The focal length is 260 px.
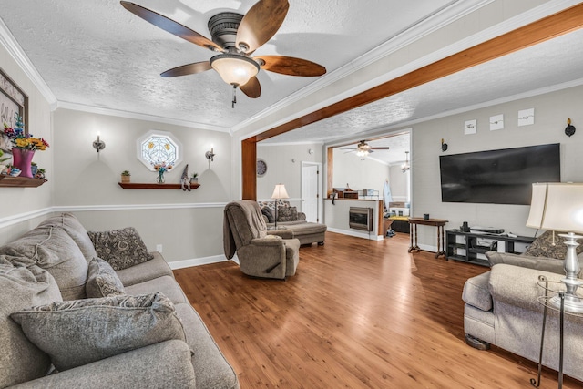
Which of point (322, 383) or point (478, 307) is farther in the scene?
point (478, 307)

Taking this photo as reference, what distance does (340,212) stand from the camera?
7.31 m

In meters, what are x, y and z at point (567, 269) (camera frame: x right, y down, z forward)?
(1.61, 0.43, 1.52)

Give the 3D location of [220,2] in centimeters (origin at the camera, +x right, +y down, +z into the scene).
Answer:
(-44, -121, 165)

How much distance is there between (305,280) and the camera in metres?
3.58

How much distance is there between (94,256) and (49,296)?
3.59 feet

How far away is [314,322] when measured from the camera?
2455 millimetres

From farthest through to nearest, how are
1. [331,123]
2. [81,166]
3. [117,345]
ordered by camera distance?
[331,123] → [81,166] → [117,345]

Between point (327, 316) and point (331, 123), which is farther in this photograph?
point (331, 123)

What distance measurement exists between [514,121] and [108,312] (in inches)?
208

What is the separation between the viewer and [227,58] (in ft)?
5.56

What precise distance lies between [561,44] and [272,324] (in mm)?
3810

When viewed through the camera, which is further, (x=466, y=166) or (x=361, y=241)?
(x=361, y=241)

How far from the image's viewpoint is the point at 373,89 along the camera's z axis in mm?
2322

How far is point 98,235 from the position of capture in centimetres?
260

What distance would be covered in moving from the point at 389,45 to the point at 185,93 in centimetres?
228

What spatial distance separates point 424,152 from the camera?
17.1ft

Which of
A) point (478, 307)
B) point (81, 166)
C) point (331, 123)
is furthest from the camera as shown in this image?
point (331, 123)

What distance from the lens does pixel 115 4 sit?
5.44 ft

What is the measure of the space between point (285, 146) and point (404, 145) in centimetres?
360

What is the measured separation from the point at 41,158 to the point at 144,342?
3.18 m

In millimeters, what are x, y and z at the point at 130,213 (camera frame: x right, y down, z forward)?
(-2387, 284, 3891)

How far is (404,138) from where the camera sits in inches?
277
